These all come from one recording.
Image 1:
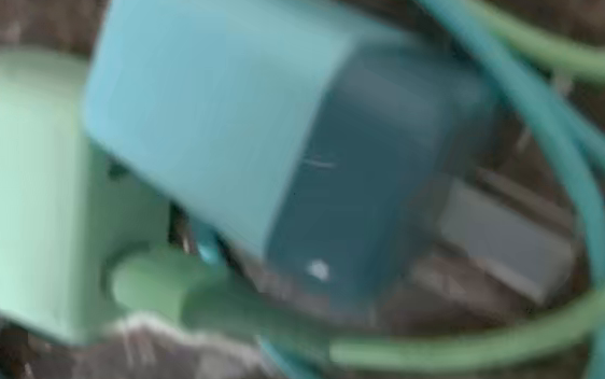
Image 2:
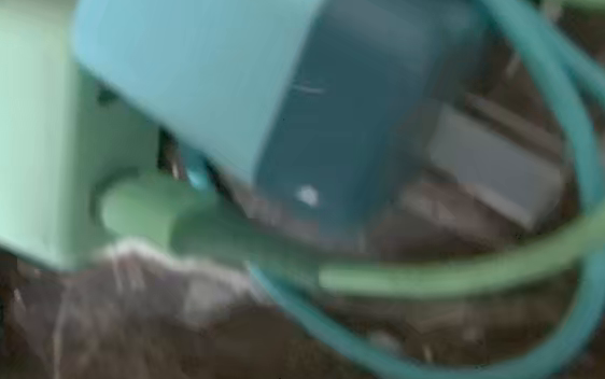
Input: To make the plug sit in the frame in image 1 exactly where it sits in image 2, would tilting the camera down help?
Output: Yes.
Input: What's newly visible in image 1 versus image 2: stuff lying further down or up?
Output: Up.
